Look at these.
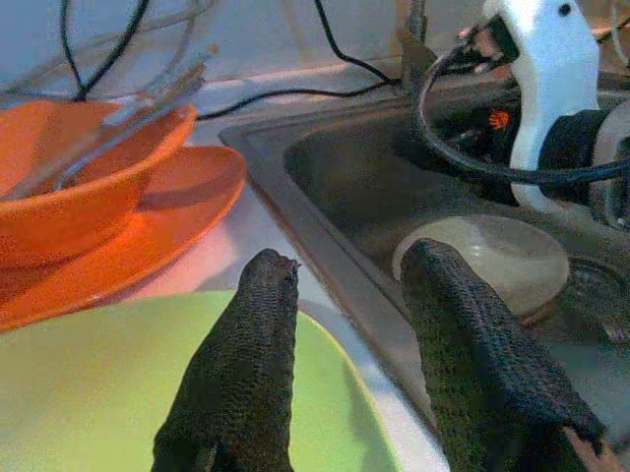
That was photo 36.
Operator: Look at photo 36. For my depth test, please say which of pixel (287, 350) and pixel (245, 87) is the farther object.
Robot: Of pixel (287, 350) and pixel (245, 87), the one sitting further away is pixel (245, 87).
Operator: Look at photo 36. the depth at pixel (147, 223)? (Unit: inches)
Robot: The depth of pixel (147, 223) is 10 inches.
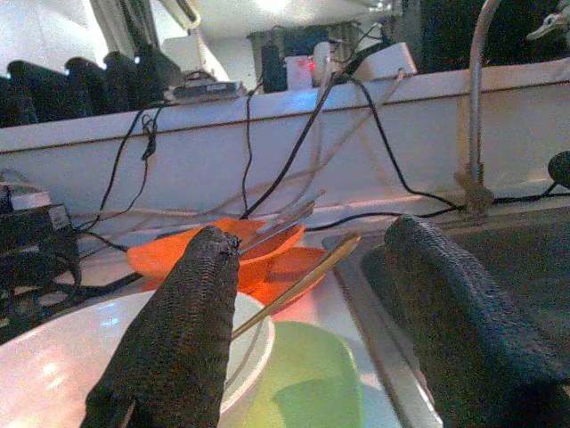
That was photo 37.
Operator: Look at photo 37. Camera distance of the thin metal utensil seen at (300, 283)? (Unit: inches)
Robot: Looking through the camera, the thin metal utensil seen at (300, 283) is about 8 inches away.
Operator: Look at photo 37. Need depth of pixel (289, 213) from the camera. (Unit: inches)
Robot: In camera coordinates, pixel (289, 213) has a depth of 19 inches.
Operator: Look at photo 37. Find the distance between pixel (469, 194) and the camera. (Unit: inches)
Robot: Pixel (469, 194) sits 22 inches from the camera.
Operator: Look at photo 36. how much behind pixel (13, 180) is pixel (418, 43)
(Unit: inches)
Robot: Taking pixel (13, 180) as the reference, pixel (418, 43) is farther away by 7 inches.
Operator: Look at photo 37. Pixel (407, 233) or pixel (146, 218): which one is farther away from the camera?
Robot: Comparing pixel (146, 218) and pixel (407, 233), the more distant object is pixel (146, 218).
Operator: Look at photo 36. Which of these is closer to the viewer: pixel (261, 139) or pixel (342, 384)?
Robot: Weighing pixel (261, 139) against pixel (342, 384) for camera distance, the nearer is pixel (342, 384).
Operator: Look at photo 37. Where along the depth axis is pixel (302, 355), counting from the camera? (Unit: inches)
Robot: The z-distance from the camera to pixel (302, 355) is 10 inches.
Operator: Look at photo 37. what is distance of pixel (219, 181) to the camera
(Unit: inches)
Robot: The distance between the lens and pixel (219, 181) is 24 inches.
